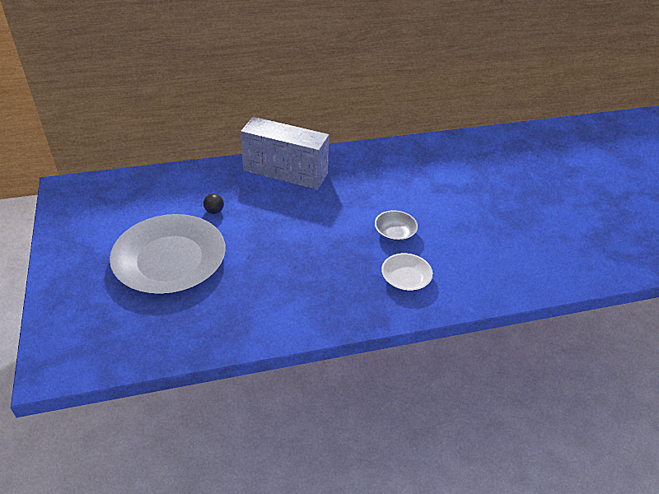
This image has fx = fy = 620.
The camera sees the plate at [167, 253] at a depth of one thousand ninety-eight millimetres.
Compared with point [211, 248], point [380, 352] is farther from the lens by six hundred ninety-four millimetres.
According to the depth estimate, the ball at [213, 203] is one thousand one hundred fifty-eight millimetres from the camera.
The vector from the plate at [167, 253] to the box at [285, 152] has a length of three hundred three millimetres.
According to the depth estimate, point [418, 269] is one thousand ninety-one millimetres from the camera.
